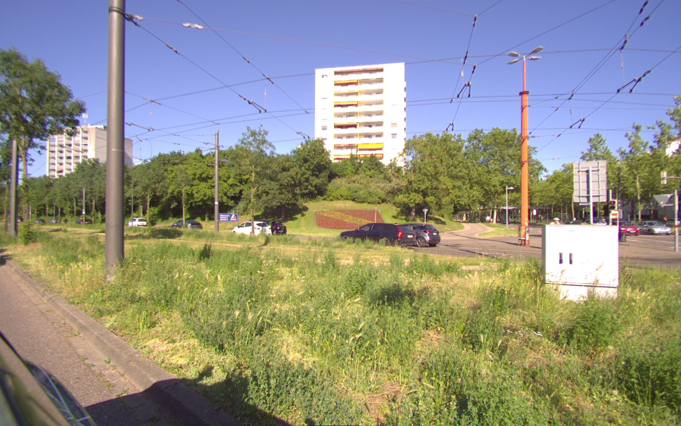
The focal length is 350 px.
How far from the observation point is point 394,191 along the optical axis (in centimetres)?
5361

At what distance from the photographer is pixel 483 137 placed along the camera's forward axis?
2846 inches

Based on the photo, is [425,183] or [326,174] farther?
[326,174]

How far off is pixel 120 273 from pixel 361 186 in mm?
49236

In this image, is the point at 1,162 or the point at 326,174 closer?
the point at 1,162

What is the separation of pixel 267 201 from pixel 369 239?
2700cm

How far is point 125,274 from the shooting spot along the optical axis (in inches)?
265

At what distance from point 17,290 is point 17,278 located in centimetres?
197

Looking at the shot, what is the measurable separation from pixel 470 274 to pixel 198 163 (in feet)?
171

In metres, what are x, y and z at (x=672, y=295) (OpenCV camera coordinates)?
(5.72, 1.38, 6.00)

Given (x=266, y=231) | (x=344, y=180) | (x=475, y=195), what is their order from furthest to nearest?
1. (x=475, y=195)
2. (x=344, y=180)
3. (x=266, y=231)

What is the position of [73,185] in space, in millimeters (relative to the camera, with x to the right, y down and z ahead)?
(-42586, -4163, 57651)

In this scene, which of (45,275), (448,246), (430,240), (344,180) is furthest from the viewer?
(344,180)

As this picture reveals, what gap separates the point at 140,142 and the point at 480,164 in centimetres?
6568

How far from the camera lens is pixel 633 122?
147 ft

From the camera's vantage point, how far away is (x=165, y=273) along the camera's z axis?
8835 millimetres

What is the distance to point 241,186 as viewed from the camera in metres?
56.2

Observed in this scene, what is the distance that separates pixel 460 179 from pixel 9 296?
73.7 metres

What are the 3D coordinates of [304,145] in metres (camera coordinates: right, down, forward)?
(-4.61, -9.81, 53.86)

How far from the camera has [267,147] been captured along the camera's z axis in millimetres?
24283

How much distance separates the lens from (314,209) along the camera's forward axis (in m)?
51.9

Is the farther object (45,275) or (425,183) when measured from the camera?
(425,183)

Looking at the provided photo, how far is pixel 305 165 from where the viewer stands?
5239 cm
